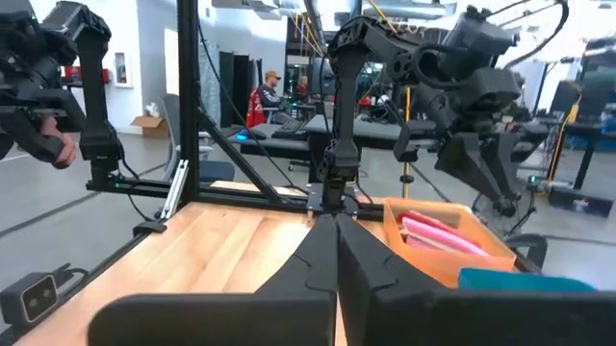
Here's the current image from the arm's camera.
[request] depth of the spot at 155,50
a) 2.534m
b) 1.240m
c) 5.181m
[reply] c
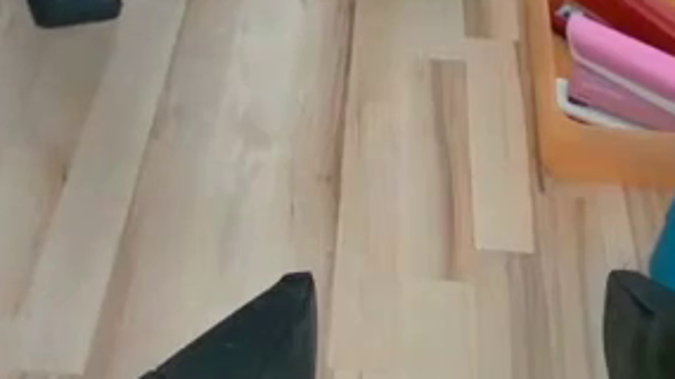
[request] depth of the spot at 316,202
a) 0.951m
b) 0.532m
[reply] b
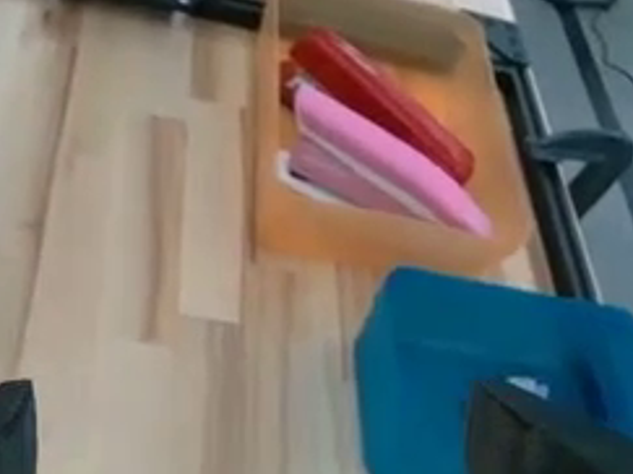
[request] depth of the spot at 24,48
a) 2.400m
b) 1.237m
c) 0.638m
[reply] c
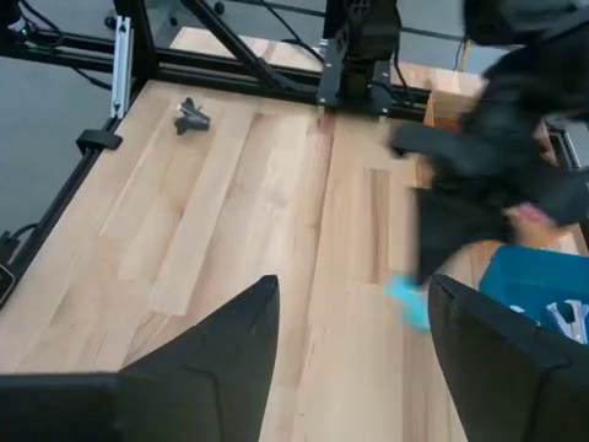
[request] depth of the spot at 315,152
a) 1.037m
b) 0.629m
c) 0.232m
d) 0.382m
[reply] b
